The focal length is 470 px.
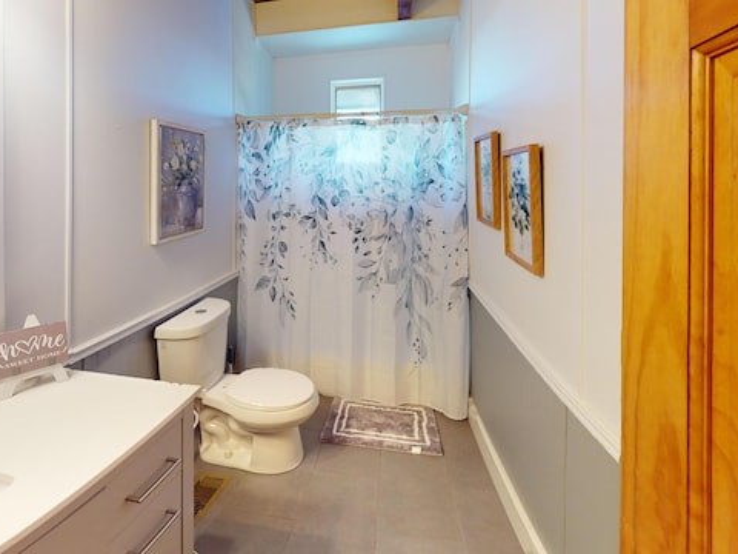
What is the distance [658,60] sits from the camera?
58 centimetres

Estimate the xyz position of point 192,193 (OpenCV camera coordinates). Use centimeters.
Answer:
(-90, -43, 230)

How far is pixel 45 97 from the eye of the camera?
1.34 m

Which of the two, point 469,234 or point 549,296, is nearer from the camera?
point 549,296

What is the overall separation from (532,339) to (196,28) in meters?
2.15

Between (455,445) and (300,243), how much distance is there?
1.49m

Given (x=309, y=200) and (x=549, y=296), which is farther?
(x=309, y=200)

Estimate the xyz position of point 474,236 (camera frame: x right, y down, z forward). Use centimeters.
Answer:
(58, -23, 269)

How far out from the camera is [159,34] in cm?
196

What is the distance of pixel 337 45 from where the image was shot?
3.47m

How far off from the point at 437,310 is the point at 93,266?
1.93 meters

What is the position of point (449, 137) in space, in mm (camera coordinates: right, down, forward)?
(460, -814, 2802)

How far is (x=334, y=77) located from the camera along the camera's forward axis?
3637 millimetres

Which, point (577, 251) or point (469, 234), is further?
point (469, 234)

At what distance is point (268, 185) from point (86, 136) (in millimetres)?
1430

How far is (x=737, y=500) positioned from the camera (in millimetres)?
495

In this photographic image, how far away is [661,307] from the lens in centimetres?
58

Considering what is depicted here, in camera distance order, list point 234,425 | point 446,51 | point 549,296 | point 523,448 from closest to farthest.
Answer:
point 549,296
point 523,448
point 234,425
point 446,51

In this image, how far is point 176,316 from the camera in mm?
2146

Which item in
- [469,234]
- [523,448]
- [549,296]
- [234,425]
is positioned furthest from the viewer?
[469,234]

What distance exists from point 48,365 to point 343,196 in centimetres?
196

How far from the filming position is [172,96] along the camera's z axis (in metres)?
2.08

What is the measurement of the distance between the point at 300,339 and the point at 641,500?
8.31ft
